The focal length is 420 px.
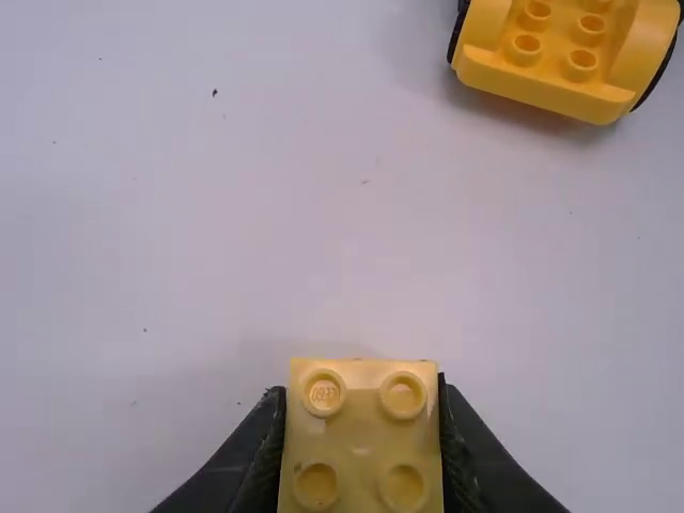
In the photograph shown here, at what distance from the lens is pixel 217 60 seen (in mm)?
154

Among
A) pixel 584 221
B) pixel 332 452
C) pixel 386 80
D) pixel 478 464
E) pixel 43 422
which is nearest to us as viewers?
pixel 478 464

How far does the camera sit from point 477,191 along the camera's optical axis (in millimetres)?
131

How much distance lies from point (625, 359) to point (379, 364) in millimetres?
70

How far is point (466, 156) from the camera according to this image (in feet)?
0.448

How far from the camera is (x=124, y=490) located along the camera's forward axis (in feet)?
0.324

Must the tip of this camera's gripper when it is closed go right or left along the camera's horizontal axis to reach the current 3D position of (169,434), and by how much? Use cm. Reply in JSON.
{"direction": "left", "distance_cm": 4.6}

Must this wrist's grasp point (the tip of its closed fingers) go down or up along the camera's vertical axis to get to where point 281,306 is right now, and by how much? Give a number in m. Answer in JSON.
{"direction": "up", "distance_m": 0.022}

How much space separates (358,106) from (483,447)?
11.7 cm

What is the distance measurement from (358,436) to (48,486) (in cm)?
7.8

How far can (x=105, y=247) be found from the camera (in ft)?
0.407

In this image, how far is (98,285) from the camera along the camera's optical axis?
0.119m

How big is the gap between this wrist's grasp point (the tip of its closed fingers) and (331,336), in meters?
0.024

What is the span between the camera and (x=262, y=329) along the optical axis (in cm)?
11.4

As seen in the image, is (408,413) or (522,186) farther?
(522,186)

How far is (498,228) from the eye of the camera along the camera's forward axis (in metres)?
0.126

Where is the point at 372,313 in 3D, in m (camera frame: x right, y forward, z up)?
(0.006, 0.116, -0.015)

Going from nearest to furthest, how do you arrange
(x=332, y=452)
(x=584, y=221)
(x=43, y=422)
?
(x=332, y=452), (x=43, y=422), (x=584, y=221)

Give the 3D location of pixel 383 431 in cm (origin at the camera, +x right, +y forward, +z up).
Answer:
(0.6, 8.4, -3.5)

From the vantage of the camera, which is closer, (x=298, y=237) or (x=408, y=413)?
(x=408, y=413)

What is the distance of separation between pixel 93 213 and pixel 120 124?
3.5cm

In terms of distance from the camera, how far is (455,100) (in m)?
0.146

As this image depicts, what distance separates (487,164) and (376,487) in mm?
101

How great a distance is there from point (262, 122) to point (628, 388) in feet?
0.443

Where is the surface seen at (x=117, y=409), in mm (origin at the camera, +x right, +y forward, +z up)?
(-60, 106, -38)

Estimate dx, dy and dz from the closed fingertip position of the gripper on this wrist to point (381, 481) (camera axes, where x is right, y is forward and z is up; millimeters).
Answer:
(5, -14, -8)

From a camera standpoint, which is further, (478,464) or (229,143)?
(229,143)
